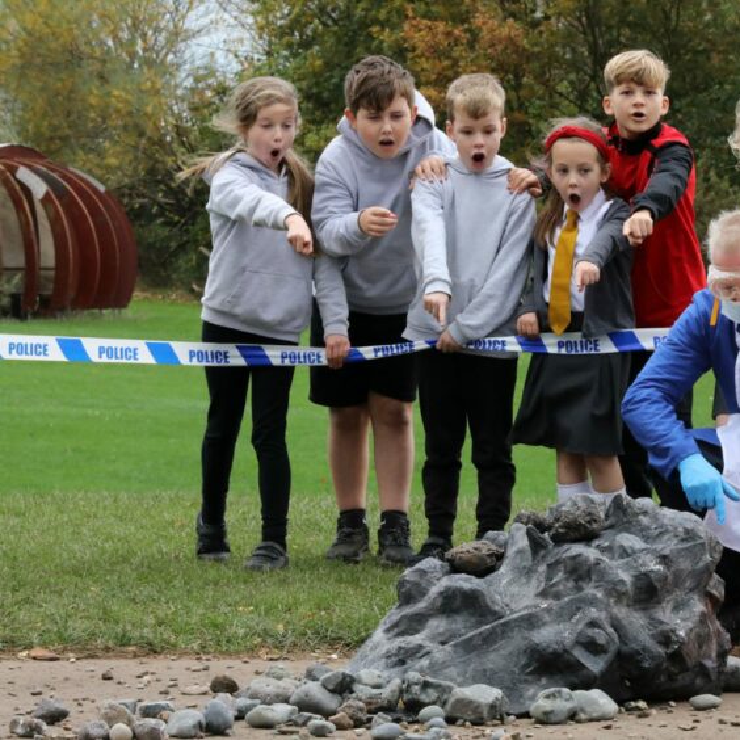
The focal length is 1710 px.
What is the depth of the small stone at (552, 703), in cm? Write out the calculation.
Edge pixels: (529, 708), (576, 708)
Real span: about 14.4 cm
Span in the image = 576 - 529 = 47 px
Distance = focal length * real span / span in the image = 1710 * 14.4 / 47 = 523.9 cm
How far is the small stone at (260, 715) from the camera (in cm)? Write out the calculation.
Edge pixels: (244, 717), (278, 717)
Real span: about 10.4 cm
Span in the image = 278 - 244 = 34 px
Distance = focal length * real span / span in the image = 1710 * 10.4 / 34 = 523.1 cm
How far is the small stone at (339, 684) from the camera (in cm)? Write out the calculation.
Edge pixels: (319, 680), (355, 680)
Real span: about 11.2 cm
Span in the image = 355 - 319 = 36 px
Distance = focal length * real span / span in the image = 1710 * 11.2 / 36 = 532.0 cm
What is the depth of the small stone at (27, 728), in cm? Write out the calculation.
Edge pixels: (9, 726), (46, 728)
Real span: about 10.7 cm
Span in the image = sqrt((46 - 9)^2 + (728 - 726)^2) = 37 px
Distance = focal length * real span / span in the image = 1710 * 10.7 / 37 = 494.5 cm
